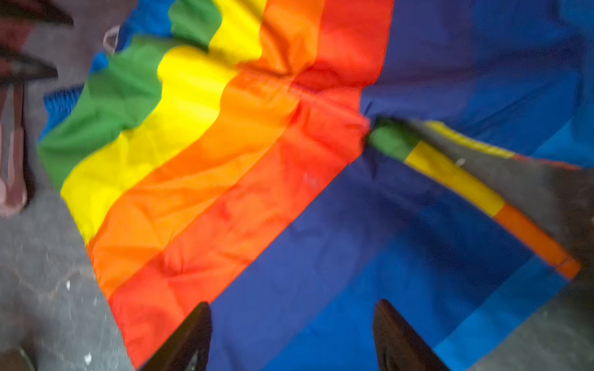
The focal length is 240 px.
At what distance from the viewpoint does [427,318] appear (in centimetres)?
18.7

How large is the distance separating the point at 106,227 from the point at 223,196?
12.7 cm

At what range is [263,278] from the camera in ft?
0.717

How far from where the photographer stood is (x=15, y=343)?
0.878 ft

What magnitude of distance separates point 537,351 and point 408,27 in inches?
10.39

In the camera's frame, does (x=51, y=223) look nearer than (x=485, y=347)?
No

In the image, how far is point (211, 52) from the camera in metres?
0.267

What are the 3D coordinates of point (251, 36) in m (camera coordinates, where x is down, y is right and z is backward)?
(-0.149, -0.050, -0.254)

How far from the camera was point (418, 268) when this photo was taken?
19.4 cm

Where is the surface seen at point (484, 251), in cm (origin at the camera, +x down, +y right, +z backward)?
(4.6, 13.9, -18.5)

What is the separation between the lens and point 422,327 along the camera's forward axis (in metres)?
0.187

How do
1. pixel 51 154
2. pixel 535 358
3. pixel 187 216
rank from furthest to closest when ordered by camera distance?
pixel 51 154, pixel 187 216, pixel 535 358

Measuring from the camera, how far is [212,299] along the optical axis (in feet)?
0.733

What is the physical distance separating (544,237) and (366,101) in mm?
152

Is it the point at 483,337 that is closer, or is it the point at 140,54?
the point at 483,337

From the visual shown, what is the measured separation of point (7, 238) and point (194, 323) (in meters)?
0.412

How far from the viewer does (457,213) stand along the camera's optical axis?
0.636ft

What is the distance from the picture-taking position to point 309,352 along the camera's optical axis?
200 millimetres

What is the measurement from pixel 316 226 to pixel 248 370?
0.128 meters

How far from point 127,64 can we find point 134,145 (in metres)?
0.081

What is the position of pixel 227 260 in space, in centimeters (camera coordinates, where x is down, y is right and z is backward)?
(6.6, -6.5, -22.7)

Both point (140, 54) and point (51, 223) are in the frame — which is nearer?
point (140, 54)

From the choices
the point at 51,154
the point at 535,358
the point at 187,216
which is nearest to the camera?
the point at 535,358
